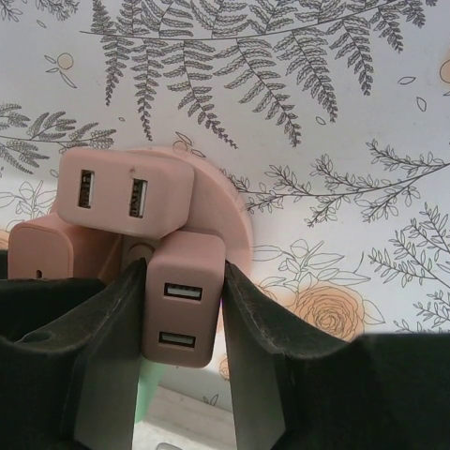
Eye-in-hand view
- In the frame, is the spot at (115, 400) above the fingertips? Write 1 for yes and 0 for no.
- 0
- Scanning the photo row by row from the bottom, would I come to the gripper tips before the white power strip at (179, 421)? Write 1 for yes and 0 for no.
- 0
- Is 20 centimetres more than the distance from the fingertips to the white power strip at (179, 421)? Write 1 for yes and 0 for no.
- 1
